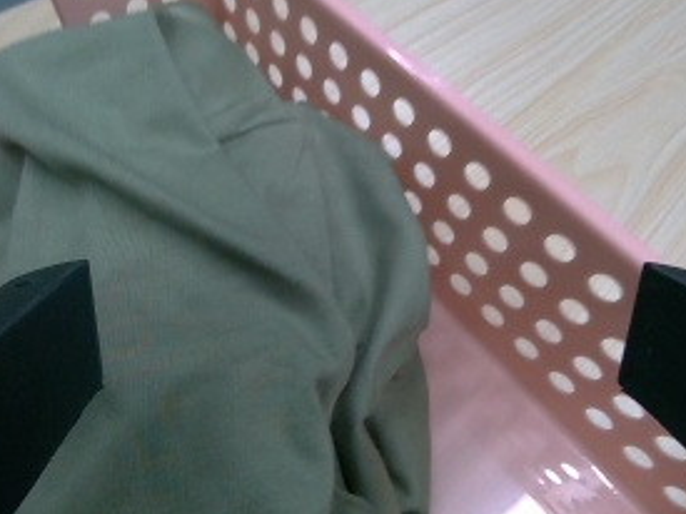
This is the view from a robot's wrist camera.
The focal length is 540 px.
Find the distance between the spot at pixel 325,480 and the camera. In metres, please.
0.108m
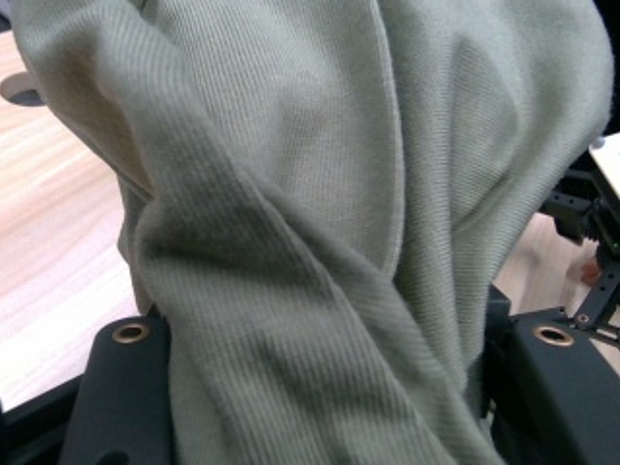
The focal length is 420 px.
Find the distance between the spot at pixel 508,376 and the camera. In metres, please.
0.075m
